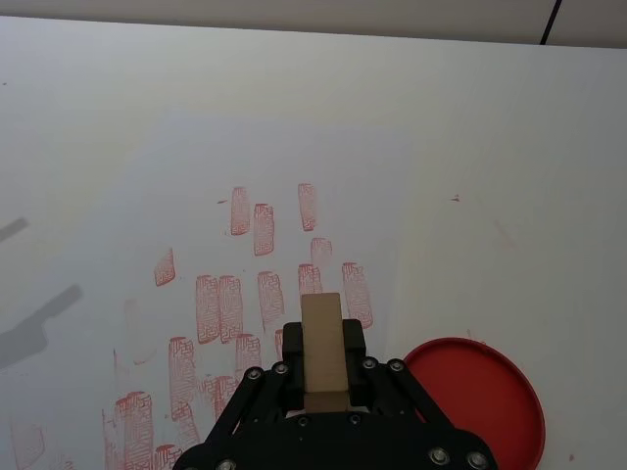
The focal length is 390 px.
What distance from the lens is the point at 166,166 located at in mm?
293

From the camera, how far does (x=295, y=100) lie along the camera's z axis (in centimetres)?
33.0

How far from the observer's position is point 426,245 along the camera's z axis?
9.26 inches

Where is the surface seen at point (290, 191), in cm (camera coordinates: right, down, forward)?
(-1.4, -3.1, 26.9)

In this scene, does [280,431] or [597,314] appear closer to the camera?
[280,431]

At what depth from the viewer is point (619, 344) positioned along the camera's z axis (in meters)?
0.19

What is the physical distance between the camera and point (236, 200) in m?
0.27

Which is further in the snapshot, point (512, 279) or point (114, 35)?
point (114, 35)

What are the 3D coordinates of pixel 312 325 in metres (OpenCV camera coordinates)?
(0.000, 0.038, 0.164)

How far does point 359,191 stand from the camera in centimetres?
26.5

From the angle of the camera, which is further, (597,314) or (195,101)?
(195,101)

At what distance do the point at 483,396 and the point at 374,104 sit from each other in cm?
23.2

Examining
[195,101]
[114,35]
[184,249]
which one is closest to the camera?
[184,249]

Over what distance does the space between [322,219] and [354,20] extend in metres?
0.25

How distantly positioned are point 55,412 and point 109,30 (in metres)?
0.42

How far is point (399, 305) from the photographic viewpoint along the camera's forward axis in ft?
0.70

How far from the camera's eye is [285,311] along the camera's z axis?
215mm

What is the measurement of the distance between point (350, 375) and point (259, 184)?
0.17m

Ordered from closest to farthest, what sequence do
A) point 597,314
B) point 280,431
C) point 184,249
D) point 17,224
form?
point 280,431
point 597,314
point 184,249
point 17,224

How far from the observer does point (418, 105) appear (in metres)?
0.31

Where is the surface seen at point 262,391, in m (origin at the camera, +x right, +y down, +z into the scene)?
(-0.018, 0.056, 0.139)

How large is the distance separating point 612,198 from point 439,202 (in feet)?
0.35

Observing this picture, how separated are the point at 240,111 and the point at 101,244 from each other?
6.11 inches
